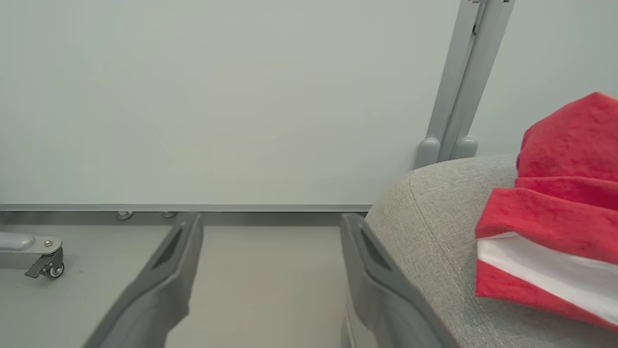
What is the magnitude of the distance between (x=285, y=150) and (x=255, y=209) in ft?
0.52

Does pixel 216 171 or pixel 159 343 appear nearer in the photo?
pixel 159 343

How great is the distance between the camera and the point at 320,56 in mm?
583

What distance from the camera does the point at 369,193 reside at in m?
0.74

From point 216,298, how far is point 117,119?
1.256 feet

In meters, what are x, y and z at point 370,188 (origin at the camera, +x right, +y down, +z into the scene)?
(0.124, 0.032, 0.734)

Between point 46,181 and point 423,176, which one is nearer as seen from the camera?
point 423,176

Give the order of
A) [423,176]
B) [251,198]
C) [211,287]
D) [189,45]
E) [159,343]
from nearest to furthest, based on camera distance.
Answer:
[159,343], [423,176], [189,45], [211,287], [251,198]

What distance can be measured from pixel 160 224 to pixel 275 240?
0.28 m

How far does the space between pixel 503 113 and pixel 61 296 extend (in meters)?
0.89

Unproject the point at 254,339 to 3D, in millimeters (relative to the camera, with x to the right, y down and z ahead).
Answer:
(-90, 276, 552)

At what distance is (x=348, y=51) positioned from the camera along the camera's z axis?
58.5 cm

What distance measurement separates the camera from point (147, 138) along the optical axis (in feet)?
2.06

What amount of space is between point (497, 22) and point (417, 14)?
128 millimetres

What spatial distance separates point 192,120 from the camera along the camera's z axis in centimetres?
62.0

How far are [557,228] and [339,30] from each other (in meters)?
0.44

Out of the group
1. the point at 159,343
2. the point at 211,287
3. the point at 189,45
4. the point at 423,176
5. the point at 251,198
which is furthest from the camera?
the point at 251,198

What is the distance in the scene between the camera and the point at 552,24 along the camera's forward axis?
0.59 meters

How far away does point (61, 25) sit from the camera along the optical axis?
20.04 inches

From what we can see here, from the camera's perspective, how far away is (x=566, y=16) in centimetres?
58.7

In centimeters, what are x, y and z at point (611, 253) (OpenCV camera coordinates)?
(15.6, 4.1, 19.5)

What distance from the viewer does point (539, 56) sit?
0.62 meters

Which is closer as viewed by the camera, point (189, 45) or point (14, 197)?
point (189, 45)
